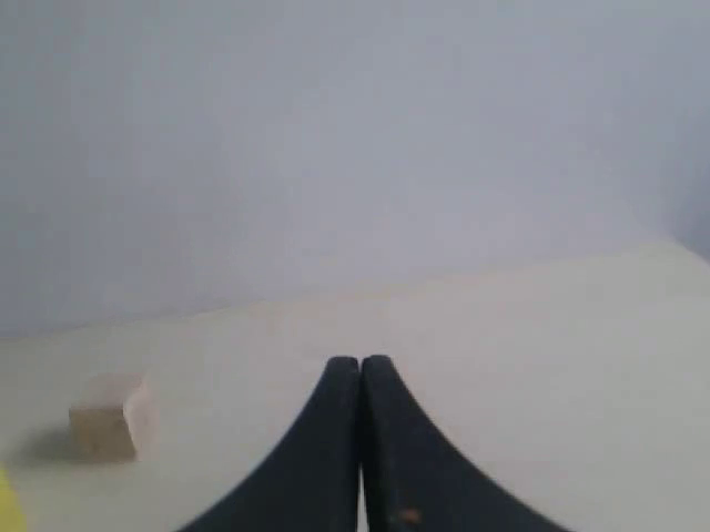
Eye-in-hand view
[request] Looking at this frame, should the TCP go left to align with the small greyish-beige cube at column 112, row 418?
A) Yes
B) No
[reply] A) Yes
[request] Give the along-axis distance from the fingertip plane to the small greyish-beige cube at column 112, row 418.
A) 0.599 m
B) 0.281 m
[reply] B) 0.281 m
